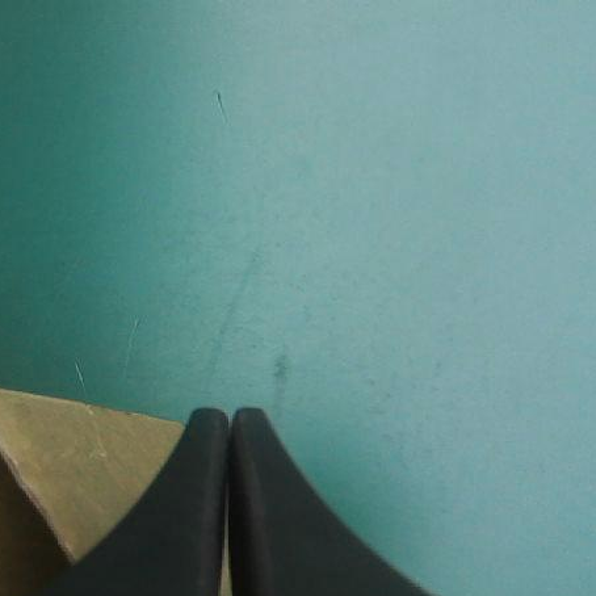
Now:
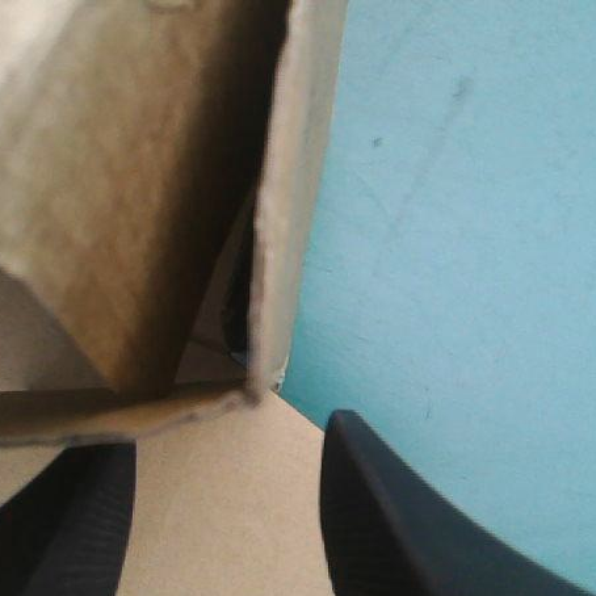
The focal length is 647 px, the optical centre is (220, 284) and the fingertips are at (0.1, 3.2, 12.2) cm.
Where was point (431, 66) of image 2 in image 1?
[250, 355]
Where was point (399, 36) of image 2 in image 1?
[218, 338]
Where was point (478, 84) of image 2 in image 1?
[292, 359]
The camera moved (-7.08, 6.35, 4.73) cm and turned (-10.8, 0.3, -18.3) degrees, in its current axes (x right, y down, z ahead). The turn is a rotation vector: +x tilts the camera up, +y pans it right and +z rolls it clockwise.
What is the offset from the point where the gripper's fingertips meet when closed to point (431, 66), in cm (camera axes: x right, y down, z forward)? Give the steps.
Match in image 1: (250, 355)
Lens distortion: small
With the camera's turn undone = (250, 355) rotated by (10.8, -0.3, 18.3) degrees = (242, 240)
Shift in x = 242 − 431 = -189 px
Pixels from centre = 242 − 220 = 22 px
Depth = (focal length × move right − pixels from centre × move ahead) ÷ shift = (647 × (-7.08) − 22 × 4.73) ÷ (-189) = (-4580.76 − 104.06) ÷ (-189) = -4684.82 ÷ (-189) = 24.8 cm
Right of the camera = (x − centre x) × depth ÷ focal length = (431 − 220) × 24.8 ÷ 647 = 8.1 cm
Down from the camera = (y − centre y) × depth ÷ focal length = (66 − 284) × 24.8 ÷ 647 = -8.4 cm
Offset = (right, down, depth) − fingertips = (8.1, -8.4, 24.8) − (0.1, 3.2, 12.2) = (8.0, -11.6, 12.6) cm
Is that point where the fingertips would close? no
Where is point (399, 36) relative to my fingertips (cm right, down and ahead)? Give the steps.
Match in image 1: (218, 338)
Lens distortion: small
With the camera's turn undone = (218, 338) rotated by (10.8, -0.3, 18.3) degrees = (217, 214)
Shift in x = 217 − 399 = -182 px
Pixels from centre = 217 − 220 = -3 px
Depth = (focal length × move right − pixels from centre × move ahead) ÷ shift = (647 × (-7.08) − (-3) × 4.73) ÷ (-182) = (-4580.76 − (-14.19)) ÷ (-182) = -4566.57 ÷ (-182) = 25.1 cm
Right of the camera = (x − centre x) × depth ÷ focal length = (399 − 220) × 25.1 ÷ 647 = 6.9 cm
Down from the camera = (y − centre y) × depth ÷ focal length = (36 − 284) × 25.1 ÷ 647 = -9.6 cm
Offset = (right, down, depth) − fingertips = (6.9, -9.6, 25.1) − (0.1, 3.2, 12.2) = (6.8, -12.8, 12.9) cm
Is that point where the fingertips would close? no
